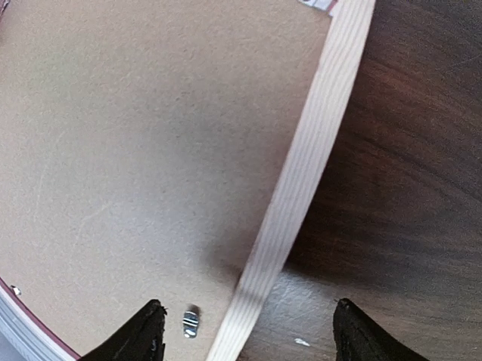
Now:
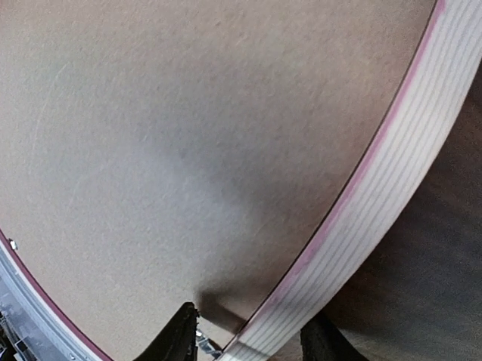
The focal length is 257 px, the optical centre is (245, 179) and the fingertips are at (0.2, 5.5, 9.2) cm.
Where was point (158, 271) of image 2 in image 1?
[154, 283]
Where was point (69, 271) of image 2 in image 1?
[76, 302]
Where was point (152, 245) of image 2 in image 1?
[147, 261]
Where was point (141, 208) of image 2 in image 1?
[137, 233]
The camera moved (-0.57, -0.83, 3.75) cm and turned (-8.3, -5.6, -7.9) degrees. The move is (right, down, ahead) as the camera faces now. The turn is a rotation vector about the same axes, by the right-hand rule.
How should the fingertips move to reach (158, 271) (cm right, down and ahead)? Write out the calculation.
Same point in image 1: (154, 283)
Lens distortion: noticeable, but triangulation still works here
Corrected for the turn = (154, 283) rotated by (8.3, 5.6, 7.9) degrees = (175, 229)
Disparity in y = 229 - 271 = -42 px
Pixels from centre = 229 - 179 = 50 px
Depth = (focal length * move down - pixels from centre * move ahead) / disparity = (257 * (-0.83) - 50 * 3.75) / (-42) = (-213.31 - 187.5) / (-42) = -400.81 / (-42) = 9.5 cm
Right of the camera ≈ -3.5 cm
Down from the camera ≈ 3.7 cm
From the fingertips = (right, down, depth) - fingertips = (-3.5, 3.7, 9.5) - (0.2, 5.5, 9.2) = (-3.7, -1.8, 0.3) cm
Is that point where the fingertips would close? maybe
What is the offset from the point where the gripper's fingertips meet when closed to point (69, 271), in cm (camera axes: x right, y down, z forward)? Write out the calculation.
Same point in image 1: (76, 302)
Lens distortion: too large to triangulate
Estimated depth ≈ 13.4 cm
Right of the camera ≈ -11.6 cm
Down from the camera ≈ 6.0 cm
From the fingertips = (right, down, depth) - fingertips = (-11.6, 6.0, 13.4) - (0.2, 5.5, 9.2) = (-11.8, 0.5, 4.2) cm
Is that point where the fingertips would close? no
